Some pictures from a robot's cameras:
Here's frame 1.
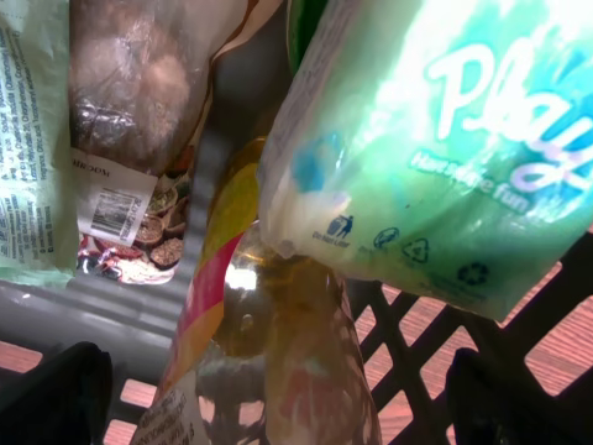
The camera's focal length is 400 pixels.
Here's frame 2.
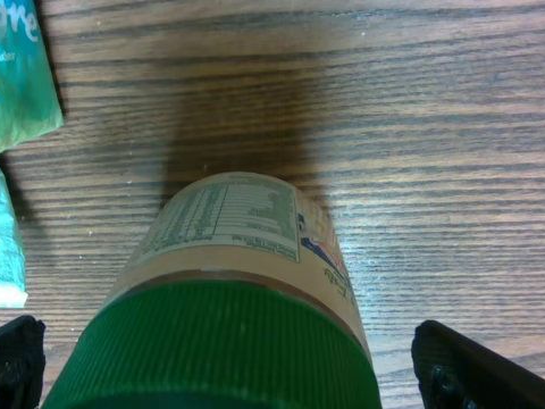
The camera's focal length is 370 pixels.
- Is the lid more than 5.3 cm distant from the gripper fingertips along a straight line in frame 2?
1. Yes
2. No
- 2.
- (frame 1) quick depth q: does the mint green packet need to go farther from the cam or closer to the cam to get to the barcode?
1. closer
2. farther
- 2.
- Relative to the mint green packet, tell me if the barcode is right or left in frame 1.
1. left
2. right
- 1.
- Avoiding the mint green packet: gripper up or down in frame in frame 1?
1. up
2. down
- 2.
